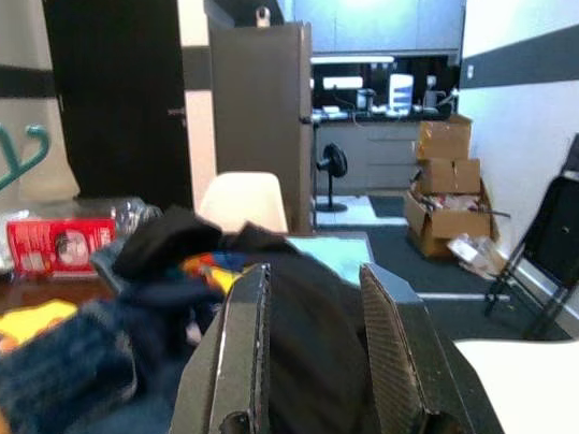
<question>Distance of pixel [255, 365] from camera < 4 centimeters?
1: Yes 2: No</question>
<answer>2</answer>
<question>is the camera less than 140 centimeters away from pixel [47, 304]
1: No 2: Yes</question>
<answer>2</answer>
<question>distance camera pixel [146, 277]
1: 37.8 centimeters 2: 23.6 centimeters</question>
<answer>1</answer>
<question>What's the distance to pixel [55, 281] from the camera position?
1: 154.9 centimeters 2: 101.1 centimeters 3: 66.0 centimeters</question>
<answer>3</answer>
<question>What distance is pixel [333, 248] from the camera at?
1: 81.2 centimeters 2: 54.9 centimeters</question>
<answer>1</answer>
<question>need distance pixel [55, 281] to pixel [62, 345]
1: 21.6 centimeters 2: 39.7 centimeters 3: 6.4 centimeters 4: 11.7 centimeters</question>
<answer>2</answer>
